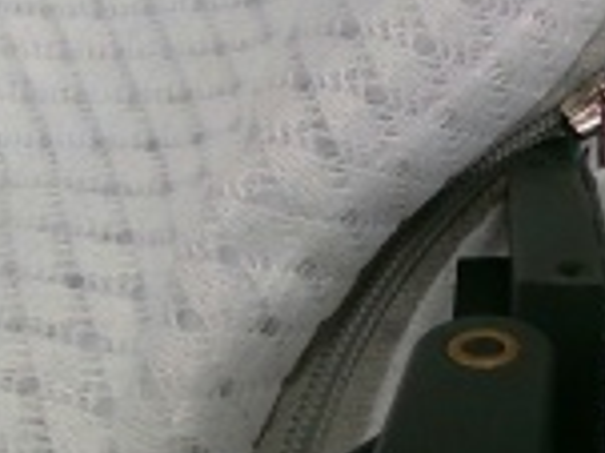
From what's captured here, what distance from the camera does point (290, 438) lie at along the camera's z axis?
106 millimetres

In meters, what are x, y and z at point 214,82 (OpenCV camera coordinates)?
(-0.013, -0.022, 0.141)

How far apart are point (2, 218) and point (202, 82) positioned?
1.34 inches

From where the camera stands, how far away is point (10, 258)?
0.422 feet

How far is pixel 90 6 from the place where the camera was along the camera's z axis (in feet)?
0.47

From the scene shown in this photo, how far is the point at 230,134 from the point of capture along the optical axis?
0.13m

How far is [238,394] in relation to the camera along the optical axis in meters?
0.10

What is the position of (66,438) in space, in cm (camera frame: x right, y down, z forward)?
(-2.6, 2.4, 10.8)

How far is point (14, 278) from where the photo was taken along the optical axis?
128 mm

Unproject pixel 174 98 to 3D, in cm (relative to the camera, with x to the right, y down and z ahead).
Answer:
(-1.8, -1.9, 13.9)

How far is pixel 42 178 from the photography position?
13.3cm

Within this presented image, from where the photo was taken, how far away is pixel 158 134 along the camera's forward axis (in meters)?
0.13

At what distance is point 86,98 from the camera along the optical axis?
0.455 feet
